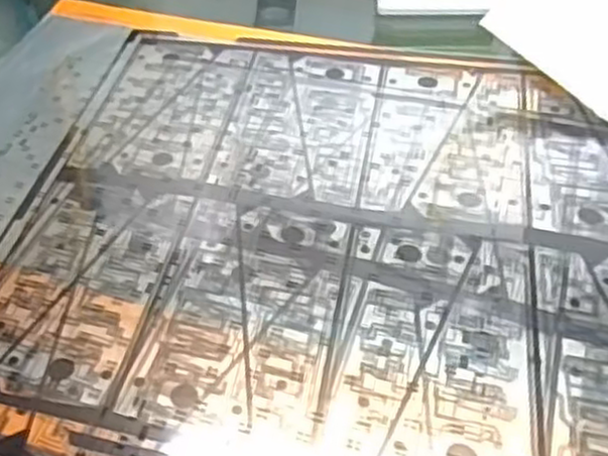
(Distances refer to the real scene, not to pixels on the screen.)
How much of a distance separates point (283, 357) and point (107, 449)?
97 millimetres

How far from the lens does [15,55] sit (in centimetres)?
57.0

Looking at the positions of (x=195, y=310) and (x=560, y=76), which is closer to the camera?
(x=195, y=310)

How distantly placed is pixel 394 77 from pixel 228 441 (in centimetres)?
31.3

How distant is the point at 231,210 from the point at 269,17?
326 mm

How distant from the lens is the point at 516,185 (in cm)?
47.7

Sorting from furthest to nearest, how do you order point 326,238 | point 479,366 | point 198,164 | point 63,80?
1. point 63,80
2. point 198,164
3. point 326,238
4. point 479,366

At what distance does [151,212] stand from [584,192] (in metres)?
0.262

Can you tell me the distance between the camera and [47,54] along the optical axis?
0.572 meters

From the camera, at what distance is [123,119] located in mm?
518

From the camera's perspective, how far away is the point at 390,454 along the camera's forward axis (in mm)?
349

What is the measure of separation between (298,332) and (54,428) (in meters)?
0.131

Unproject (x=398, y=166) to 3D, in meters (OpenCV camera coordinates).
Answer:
(0.059, -0.040, 0.488)

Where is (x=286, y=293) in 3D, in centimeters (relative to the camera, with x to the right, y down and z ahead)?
(-1.1, 3.5, 41.2)

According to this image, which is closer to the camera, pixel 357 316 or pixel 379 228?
pixel 357 316

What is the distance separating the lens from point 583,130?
1.708 ft

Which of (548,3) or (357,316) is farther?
(548,3)

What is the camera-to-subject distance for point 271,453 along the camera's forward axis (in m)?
0.346

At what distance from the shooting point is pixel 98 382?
1.206 ft

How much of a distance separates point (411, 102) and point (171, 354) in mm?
263

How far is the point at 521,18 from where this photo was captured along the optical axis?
52.0 centimetres

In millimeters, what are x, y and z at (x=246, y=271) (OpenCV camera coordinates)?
(-34, 25, 421)

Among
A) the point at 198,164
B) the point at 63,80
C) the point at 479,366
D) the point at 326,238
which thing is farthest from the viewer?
the point at 63,80
